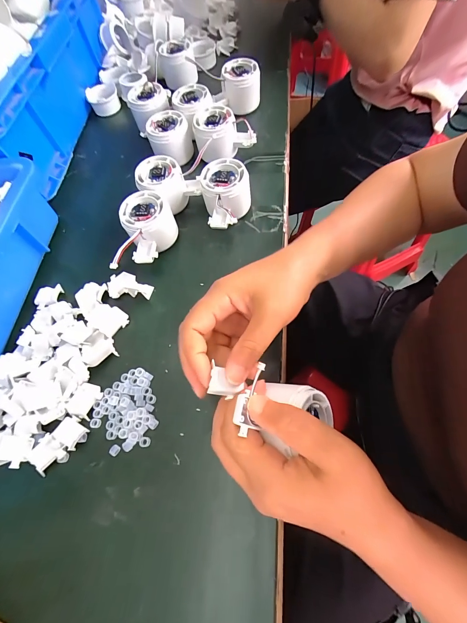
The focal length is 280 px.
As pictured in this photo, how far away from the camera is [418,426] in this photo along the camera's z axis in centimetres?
31.1

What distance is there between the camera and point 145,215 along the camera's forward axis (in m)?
0.319

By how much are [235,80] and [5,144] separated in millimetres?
314

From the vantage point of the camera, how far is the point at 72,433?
10.66 inches

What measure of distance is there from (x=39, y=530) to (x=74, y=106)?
0.574 metres

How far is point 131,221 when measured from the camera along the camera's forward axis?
0.319 metres

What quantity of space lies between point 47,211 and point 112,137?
0.599 feet

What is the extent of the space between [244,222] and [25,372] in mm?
297

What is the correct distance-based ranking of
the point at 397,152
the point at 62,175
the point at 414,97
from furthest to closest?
the point at 397,152
the point at 414,97
the point at 62,175

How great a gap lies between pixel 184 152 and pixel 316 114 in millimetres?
525

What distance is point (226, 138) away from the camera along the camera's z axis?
376mm

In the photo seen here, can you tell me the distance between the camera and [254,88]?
42.3 cm

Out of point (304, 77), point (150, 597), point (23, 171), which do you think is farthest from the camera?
point (304, 77)

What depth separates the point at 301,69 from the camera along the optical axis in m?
1.637

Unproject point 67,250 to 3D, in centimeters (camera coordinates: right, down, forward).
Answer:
(-23.5, -8.6, 39.8)

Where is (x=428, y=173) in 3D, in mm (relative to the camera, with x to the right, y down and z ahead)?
(198, -140, 285)

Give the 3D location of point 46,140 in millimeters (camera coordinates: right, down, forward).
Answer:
(-264, -241, 398)

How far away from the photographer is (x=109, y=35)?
49.8cm

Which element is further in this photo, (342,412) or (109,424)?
(342,412)

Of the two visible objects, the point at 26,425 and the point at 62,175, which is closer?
the point at 26,425

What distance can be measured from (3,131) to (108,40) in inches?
12.81

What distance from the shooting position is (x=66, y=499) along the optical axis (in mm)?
254
